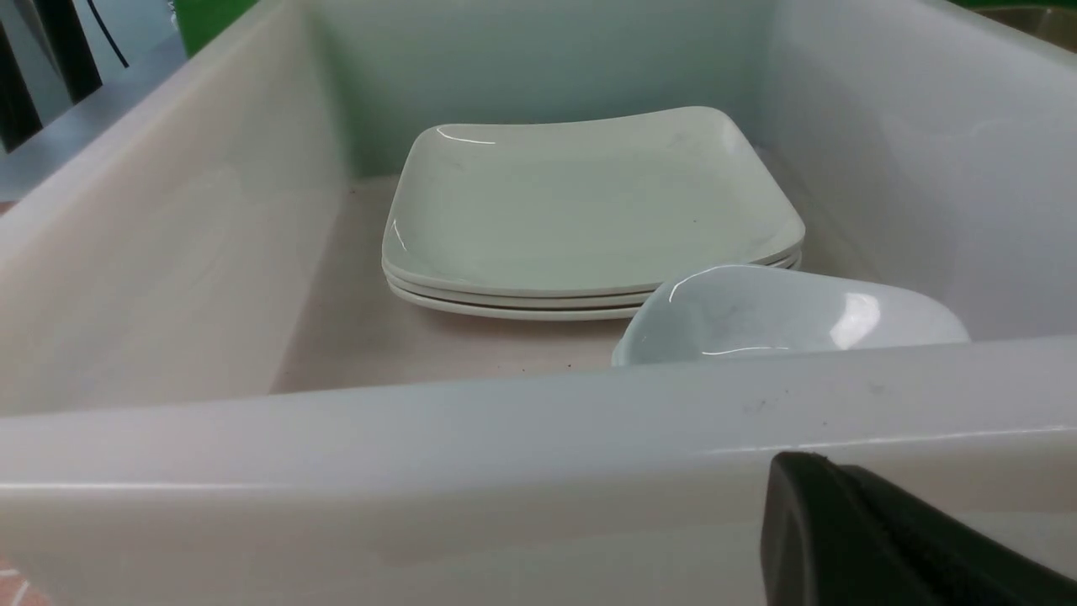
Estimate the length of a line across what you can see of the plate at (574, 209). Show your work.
Real span ≈ 23.6 cm
Edge pixels: (388, 220), (781, 191)
Apparent span = √((781 − 388)² + (220 − 191)²) = 394 px
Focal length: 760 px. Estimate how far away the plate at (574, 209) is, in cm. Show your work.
Distance = focal length × real span / apparent span = 760 × 23.6 / 394 = 45.5 cm
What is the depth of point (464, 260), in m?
0.448
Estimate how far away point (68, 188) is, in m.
0.268
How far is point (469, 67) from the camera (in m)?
0.562
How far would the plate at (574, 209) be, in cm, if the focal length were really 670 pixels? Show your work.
Distance = focal length × real span / apparent span = 670 × 23.6 / 394 = 40.1 cm
